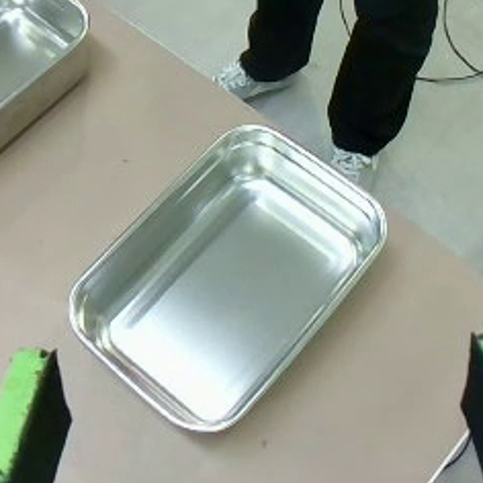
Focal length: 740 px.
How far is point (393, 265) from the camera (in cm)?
48.9
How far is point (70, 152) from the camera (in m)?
0.540
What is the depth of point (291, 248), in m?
0.499
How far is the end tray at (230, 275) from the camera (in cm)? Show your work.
Physical size ≈ 18.8 cm
Edges: (129, 384), (326, 165)
Size in the image = √((326 − 129)² + (384 − 165)²) = 295 px
Distance from the camera = focal length × physical size ÷ size in the image = 740 × 18.8 ÷ 295 = 47.2 cm
